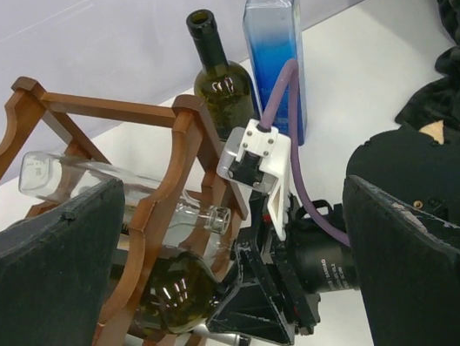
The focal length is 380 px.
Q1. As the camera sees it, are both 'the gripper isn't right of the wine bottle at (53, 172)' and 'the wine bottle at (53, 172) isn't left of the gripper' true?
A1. no

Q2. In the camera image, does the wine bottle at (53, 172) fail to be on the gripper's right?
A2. yes

